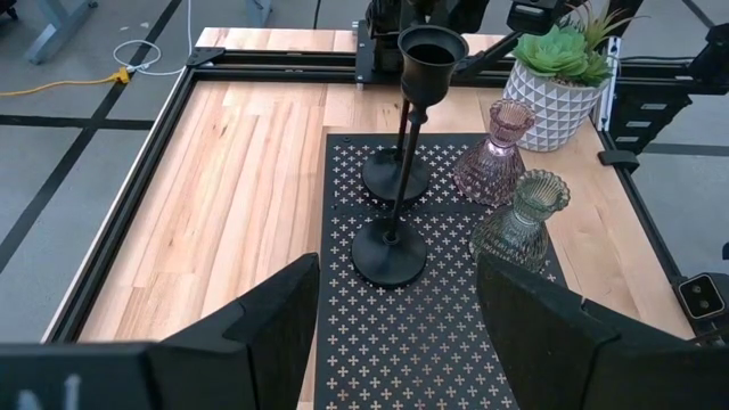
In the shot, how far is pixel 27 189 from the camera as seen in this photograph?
62.71 inches

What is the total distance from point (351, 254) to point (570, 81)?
0.415 metres

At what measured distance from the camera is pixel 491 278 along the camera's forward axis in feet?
0.310

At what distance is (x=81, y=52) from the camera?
86.91 inches

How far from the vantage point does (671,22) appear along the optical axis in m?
2.423

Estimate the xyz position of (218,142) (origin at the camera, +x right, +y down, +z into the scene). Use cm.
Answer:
(-24.4, -10.8, 60.2)

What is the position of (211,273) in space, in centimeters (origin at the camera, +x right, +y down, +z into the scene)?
(-19.8, 8.3, 46.7)

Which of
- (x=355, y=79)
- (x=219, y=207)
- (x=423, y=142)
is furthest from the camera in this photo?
(x=355, y=79)

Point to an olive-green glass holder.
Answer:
(521,216)

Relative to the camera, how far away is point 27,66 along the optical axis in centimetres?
210.5

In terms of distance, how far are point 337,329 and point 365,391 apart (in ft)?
0.165

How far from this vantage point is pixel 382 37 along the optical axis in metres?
0.634

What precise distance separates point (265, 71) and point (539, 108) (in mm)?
487

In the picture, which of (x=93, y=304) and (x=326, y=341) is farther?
(x=93, y=304)

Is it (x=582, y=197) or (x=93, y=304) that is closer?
(x=93, y=304)

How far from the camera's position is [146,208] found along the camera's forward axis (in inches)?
20.54

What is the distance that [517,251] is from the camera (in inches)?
12.22

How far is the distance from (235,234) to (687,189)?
6.608 feet
